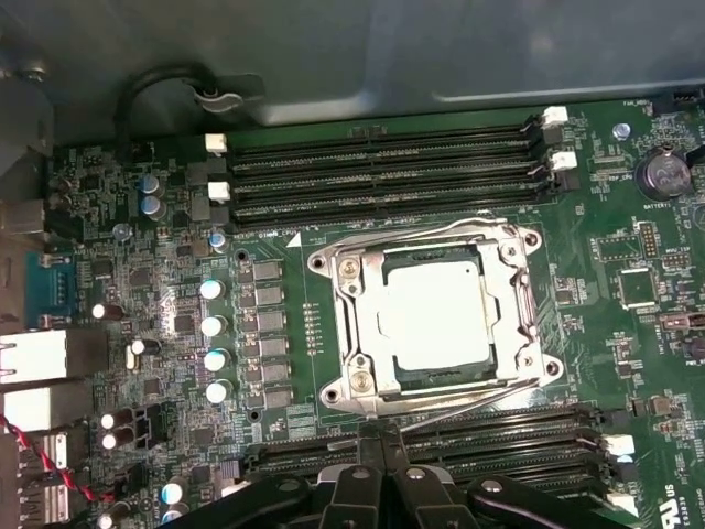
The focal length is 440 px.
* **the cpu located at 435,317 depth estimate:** 17.7 centimetres
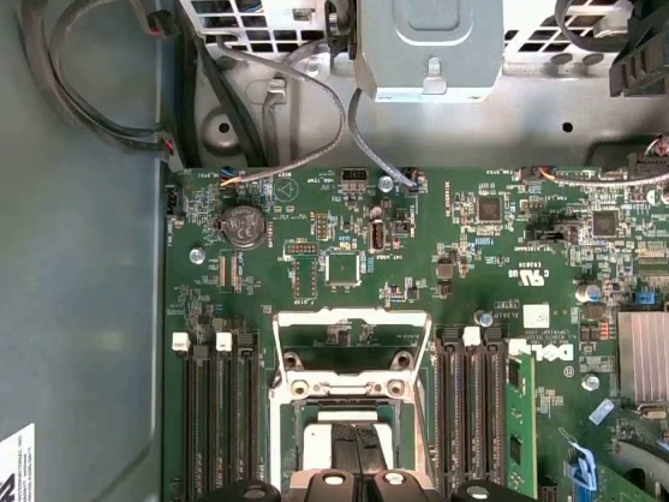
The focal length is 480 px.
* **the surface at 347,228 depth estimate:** 23.7 centimetres
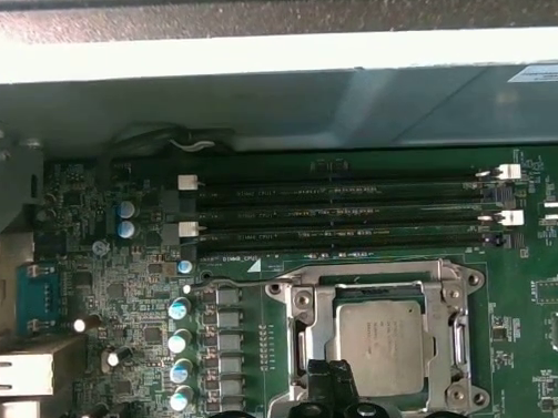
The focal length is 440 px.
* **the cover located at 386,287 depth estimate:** 20.3 centimetres
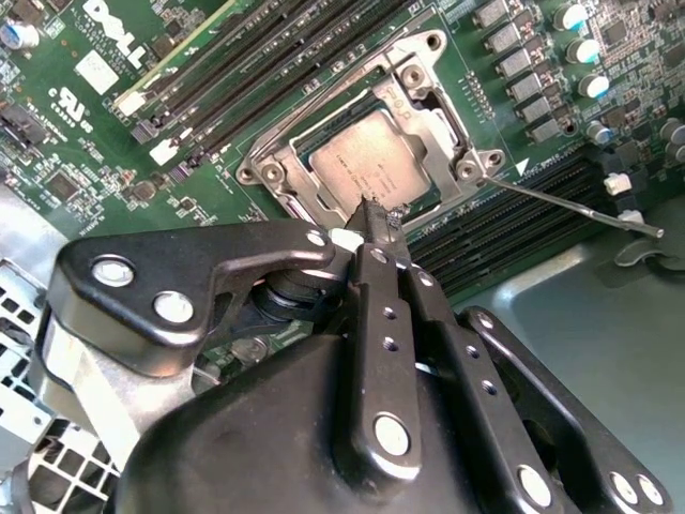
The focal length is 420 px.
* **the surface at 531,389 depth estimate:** 10.0 centimetres
